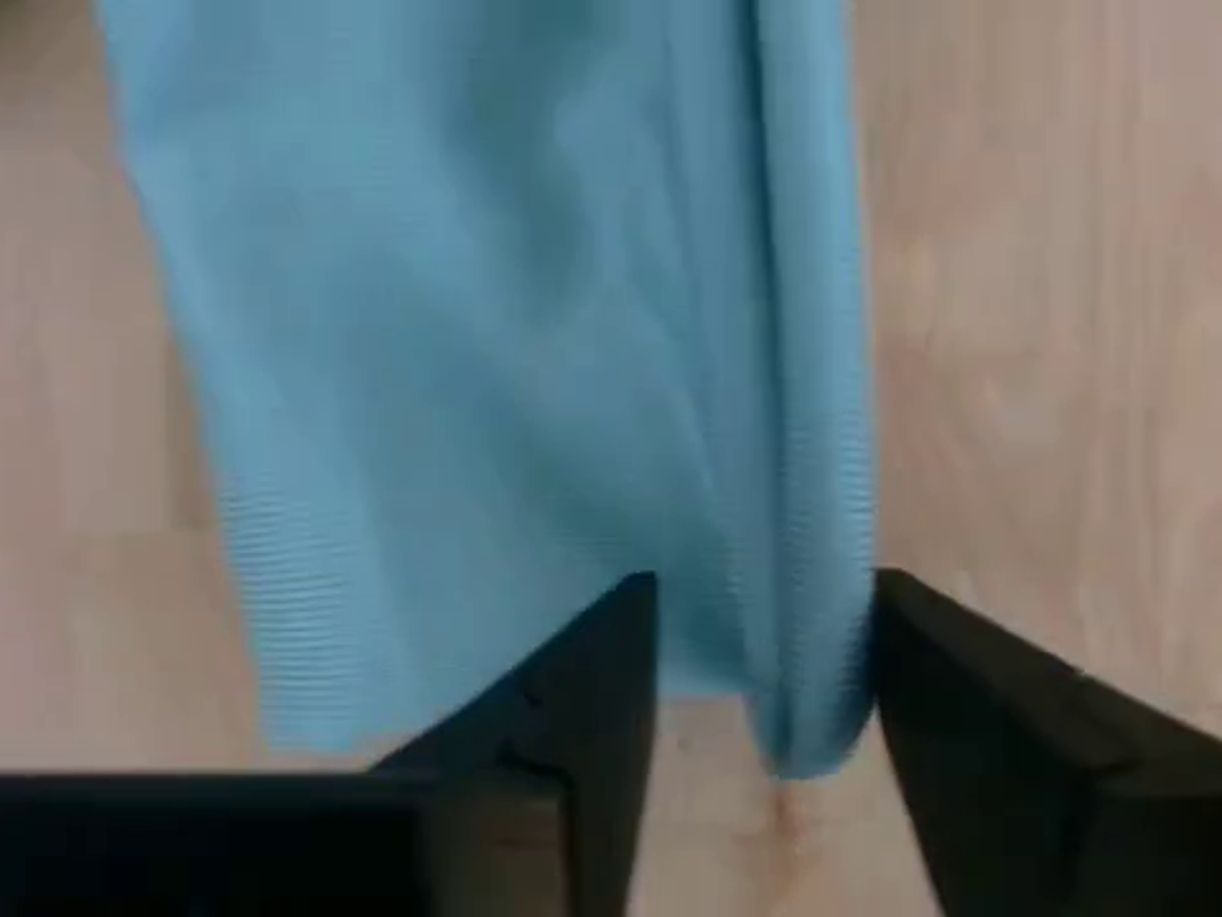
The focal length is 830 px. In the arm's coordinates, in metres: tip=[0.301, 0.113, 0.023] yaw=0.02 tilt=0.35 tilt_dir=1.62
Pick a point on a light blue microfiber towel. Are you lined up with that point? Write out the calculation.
Light blue microfiber towel: pixel (500, 202)
Spot straight below the gripper: (759, 603)
Gap right in the image ≈ -0.039 m
Gap up in the image ≈ 0.060 m
Image right, in the arm's axes = (cos(yaw), sin(yaw)) = (cos(0.02), sin(0.02)) = (1.000, 0.020)
Image up, in the arm's axes = (-sin(yaw), cos(yaw)) = (-0.020, 1.000)
Move = gap right × image right + gap up × image up = -0.039 × (1.000, 0.020) + 0.060 × (-0.020, 1.000) = (-0.040, 0.059) m
New position = tip + move = (0.301, 0.113) + (-0.040, 0.059) = (0.261, 0.172) m
Distance to move = √((-0.040)² + 0.059²) = 0.071 m
Lined up (within 0.02 m)? 0.071 ≥ 0.02, so no
